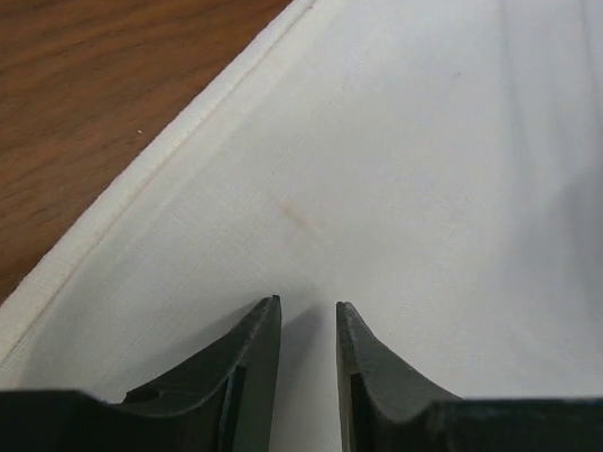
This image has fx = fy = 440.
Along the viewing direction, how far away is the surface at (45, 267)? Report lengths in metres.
Estimated at 0.125 m.

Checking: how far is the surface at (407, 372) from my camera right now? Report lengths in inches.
3.3 in or so.

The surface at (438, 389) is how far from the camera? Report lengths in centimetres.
Roughly 7.6 cm.

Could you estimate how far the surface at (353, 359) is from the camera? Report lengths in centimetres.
Roughly 9.2 cm from the viewpoint.

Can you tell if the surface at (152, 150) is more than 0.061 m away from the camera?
yes

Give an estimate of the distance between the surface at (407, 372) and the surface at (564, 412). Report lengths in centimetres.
Estimated: 5.6 cm.

